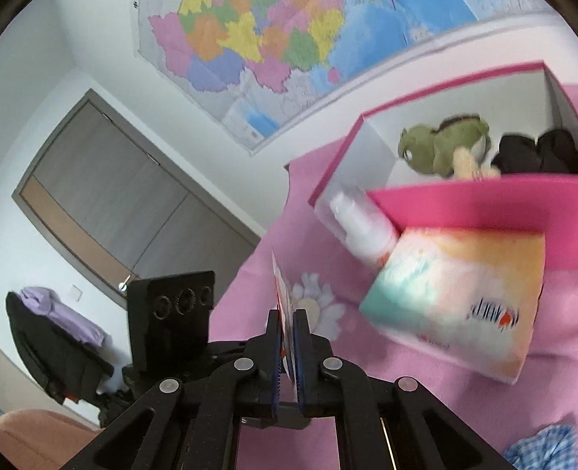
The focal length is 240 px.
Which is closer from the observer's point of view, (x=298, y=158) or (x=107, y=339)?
(x=298, y=158)

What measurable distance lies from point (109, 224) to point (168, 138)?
0.63 m

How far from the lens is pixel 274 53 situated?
373 mm

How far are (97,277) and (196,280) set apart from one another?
59.19 inches

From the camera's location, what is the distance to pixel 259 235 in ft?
5.32

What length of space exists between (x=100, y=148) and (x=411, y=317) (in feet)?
5.67

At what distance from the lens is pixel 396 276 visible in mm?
161

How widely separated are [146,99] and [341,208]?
1.20 meters

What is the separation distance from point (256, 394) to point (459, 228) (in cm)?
17.0

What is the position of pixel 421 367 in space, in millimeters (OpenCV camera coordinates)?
(102, 99, 144)

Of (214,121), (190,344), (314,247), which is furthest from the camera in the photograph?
(214,121)

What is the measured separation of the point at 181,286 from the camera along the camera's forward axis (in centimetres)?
16.2

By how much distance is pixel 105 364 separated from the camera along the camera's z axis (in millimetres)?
1031

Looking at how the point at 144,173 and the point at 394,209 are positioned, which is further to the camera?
the point at 144,173

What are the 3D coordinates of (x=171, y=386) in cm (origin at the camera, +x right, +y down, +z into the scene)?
(-3.8, 4.8, 5.9)

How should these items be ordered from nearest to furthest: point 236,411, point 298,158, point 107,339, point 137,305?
point 236,411 → point 137,305 → point 298,158 → point 107,339

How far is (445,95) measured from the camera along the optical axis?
0.662 feet

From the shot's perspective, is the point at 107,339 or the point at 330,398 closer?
the point at 330,398

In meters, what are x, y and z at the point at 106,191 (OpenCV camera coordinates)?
(-1.120, -0.293, 1.155)

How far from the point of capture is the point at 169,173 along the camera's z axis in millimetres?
1342

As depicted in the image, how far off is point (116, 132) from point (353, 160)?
1.58 m

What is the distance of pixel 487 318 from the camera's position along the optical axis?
9.0cm

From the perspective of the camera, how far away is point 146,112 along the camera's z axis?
104.4cm
